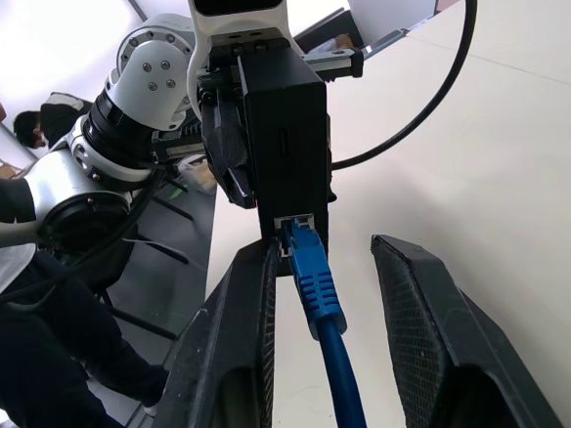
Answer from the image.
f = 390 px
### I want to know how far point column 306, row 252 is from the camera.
Somewhere near 9.9 centimeters.

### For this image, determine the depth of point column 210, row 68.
Looks like 16.9 centimeters.

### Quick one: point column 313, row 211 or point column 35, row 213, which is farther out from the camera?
My answer is point column 35, row 213.

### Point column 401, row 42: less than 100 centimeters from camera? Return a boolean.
true

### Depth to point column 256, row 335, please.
Its depth is about 6.3 centimeters.

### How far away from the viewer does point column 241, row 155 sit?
Its depth is about 12.7 centimeters.

